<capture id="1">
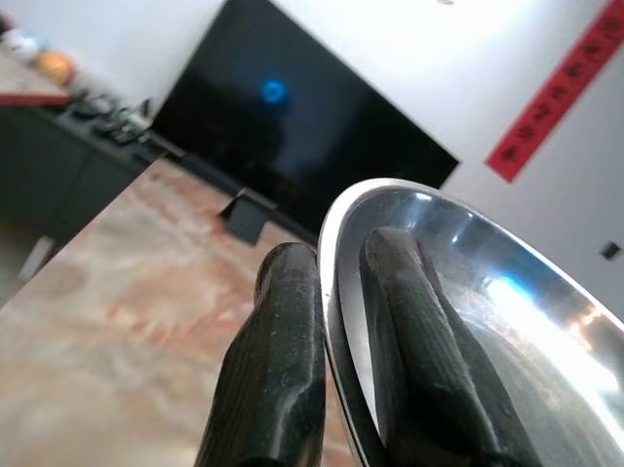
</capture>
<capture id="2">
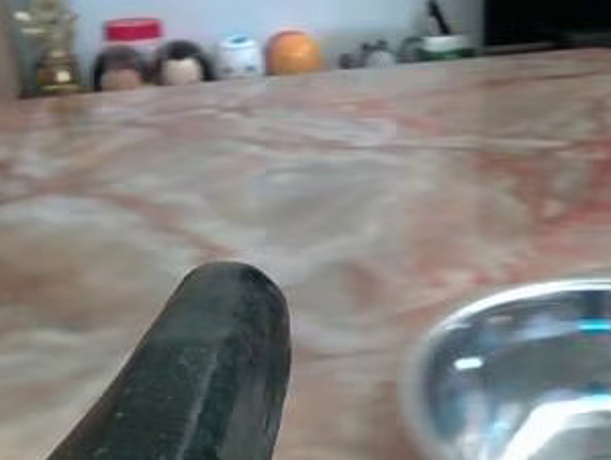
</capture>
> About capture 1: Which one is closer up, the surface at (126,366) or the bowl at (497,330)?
the bowl at (497,330)
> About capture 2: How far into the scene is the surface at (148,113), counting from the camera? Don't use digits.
eighty-three centimetres
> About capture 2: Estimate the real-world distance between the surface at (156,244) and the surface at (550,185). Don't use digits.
twenty-six centimetres
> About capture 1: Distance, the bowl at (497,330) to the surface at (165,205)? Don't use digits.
fifty-seven centimetres
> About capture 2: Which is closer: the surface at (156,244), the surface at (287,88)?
the surface at (156,244)
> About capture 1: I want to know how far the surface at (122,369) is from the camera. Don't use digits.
twenty-nine centimetres
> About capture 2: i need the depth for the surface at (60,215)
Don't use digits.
fifty-seven centimetres
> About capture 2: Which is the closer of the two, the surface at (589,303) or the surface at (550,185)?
the surface at (589,303)
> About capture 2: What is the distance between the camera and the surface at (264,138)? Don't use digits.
seventy-two centimetres
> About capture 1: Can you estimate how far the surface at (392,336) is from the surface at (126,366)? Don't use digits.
twenty-nine centimetres
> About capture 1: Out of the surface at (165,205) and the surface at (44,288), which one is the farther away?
the surface at (165,205)
